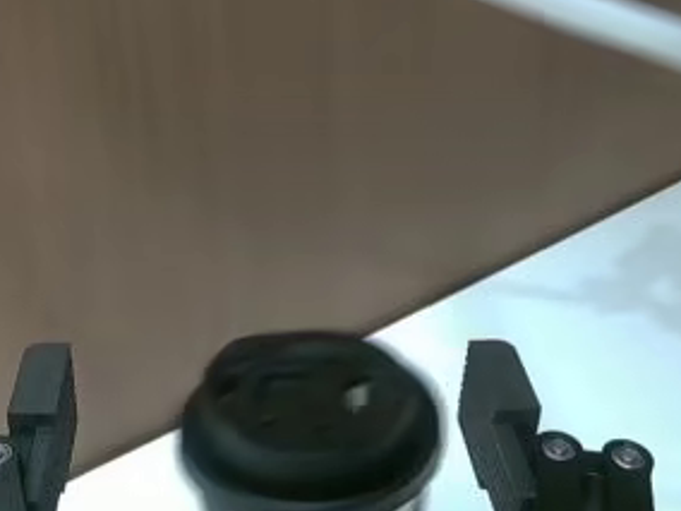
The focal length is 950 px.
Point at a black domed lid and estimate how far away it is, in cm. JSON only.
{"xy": [310, 428], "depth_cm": 29.7}
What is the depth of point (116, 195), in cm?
42.3
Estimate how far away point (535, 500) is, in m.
0.15
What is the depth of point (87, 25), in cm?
39.2
